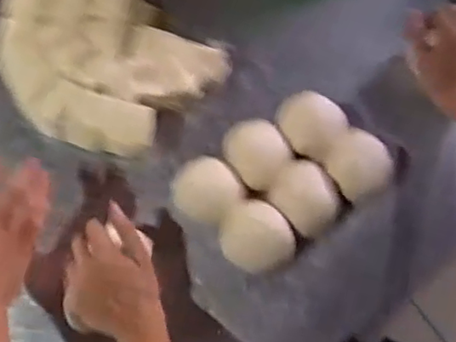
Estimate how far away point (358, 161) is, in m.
0.70
